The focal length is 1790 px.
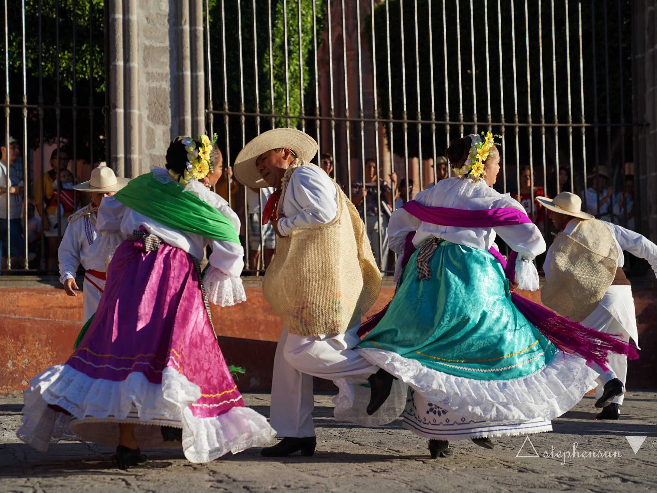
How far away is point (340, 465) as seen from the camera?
359 inches

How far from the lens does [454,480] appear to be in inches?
328

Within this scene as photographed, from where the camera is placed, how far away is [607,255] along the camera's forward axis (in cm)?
1468

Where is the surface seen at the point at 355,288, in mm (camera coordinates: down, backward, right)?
(238, -10265, 152)

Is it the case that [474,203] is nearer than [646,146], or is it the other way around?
[474,203]

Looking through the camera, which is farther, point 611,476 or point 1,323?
point 1,323

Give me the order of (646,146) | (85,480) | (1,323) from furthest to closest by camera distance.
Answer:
(646,146), (1,323), (85,480)

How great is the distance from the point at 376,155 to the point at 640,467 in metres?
9.82

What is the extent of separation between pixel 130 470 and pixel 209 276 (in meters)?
1.36

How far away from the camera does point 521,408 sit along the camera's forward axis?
9.53 m

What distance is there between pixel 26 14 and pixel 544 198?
942 cm

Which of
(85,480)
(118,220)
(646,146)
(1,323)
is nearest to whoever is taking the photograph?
(85,480)

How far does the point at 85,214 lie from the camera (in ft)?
43.7

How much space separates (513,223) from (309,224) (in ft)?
4.52

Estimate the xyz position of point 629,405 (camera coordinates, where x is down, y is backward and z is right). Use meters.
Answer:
(1.42, -15.98, 2.69)

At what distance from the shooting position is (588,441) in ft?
36.4

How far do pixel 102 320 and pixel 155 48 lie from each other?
27.7 ft

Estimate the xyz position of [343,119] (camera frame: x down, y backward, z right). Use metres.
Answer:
(-1.29, -18.23, 0.16)

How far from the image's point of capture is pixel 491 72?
32610 millimetres

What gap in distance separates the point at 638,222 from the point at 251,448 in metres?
10.5

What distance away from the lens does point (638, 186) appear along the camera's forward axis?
20.4 metres

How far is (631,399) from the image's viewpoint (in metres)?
17.0
